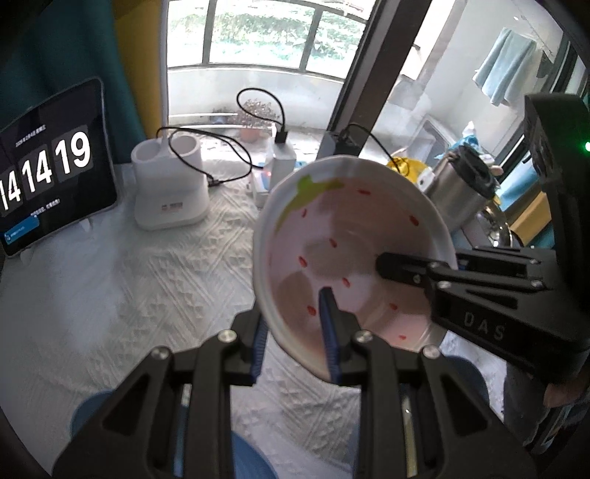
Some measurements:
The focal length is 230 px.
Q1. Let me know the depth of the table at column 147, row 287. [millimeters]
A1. 201 mm

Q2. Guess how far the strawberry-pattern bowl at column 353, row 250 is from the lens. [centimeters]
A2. 15.3 cm

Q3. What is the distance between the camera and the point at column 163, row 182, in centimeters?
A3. 23.4 cm

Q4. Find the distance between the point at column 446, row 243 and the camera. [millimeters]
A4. 118 mm

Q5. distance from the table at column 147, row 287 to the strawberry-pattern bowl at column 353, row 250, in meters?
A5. 0.209 m

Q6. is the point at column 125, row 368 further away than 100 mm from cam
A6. Yes

